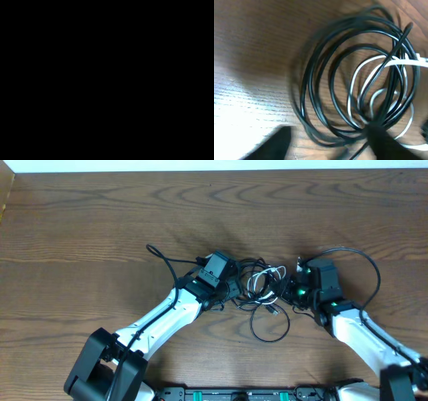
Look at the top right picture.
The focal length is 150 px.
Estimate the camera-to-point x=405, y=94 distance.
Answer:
Estimated at 0.210 m.
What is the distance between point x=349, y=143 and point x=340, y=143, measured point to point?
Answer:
Around 0.015 m.
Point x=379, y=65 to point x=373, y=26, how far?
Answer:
It comes to 0.049 m.
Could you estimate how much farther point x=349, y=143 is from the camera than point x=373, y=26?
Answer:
0.025 m more distance.
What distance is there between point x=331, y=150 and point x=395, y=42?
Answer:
Approximately 0.160 m.
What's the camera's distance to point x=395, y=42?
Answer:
The depth is 0.178 m.
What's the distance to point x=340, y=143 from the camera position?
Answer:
About 0.184 m.
